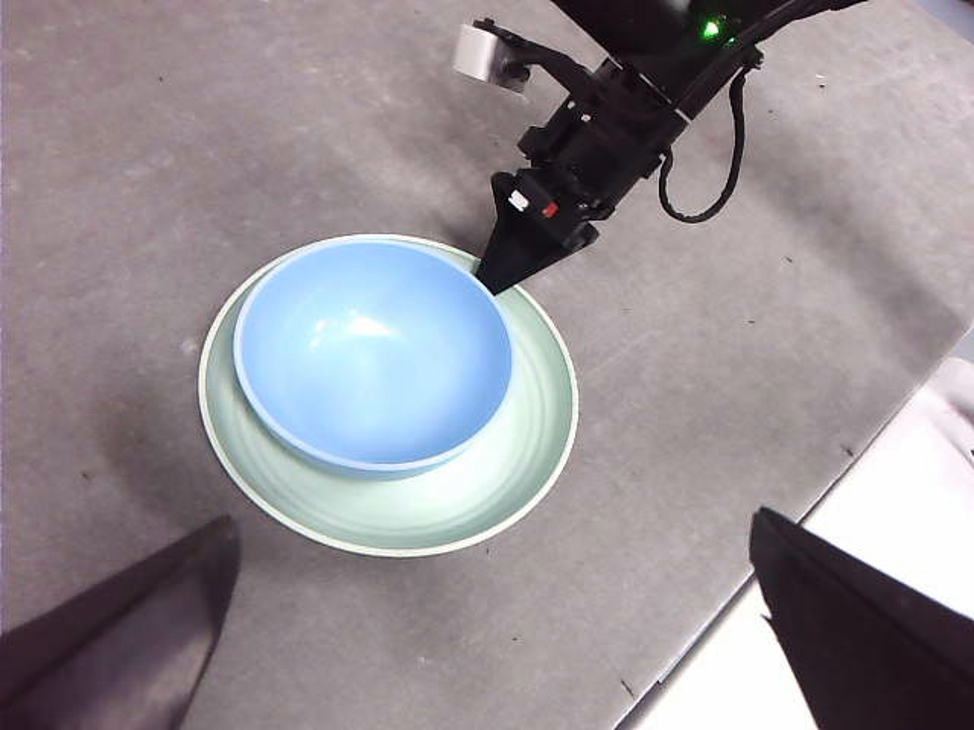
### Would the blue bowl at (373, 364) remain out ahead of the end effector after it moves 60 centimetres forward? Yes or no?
no

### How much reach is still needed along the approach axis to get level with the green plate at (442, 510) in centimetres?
20.4 centimetres

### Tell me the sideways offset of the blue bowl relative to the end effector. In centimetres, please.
left: 7.3 centimetres

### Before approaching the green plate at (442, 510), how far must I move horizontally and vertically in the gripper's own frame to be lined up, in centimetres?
left: 3.0 centimetres, then down: 12.5 centimetres

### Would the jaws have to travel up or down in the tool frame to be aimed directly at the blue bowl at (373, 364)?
down

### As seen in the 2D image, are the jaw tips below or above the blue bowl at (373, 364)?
below

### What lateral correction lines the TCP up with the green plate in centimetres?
left: 3.0 centimetres

